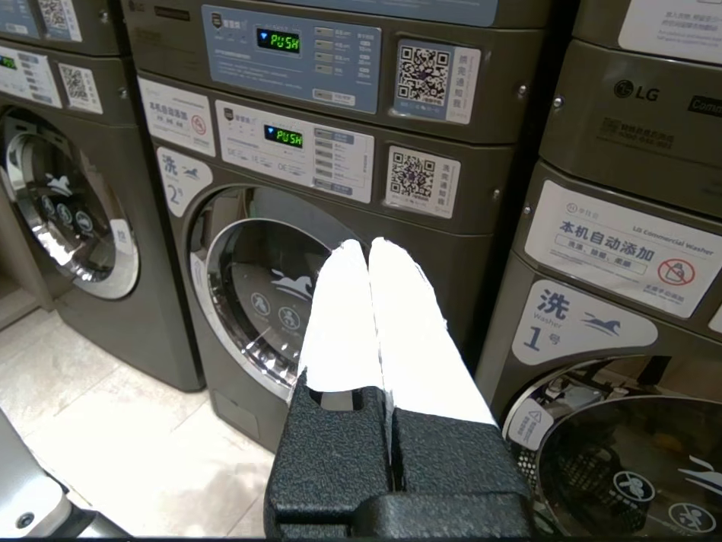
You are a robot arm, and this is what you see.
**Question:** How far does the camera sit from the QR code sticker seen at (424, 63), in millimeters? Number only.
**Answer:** 583

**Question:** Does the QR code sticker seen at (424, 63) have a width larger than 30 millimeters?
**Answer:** yes

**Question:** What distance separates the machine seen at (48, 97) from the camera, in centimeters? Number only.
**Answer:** 104.3

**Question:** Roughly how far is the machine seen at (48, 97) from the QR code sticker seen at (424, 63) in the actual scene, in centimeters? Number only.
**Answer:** 85.9

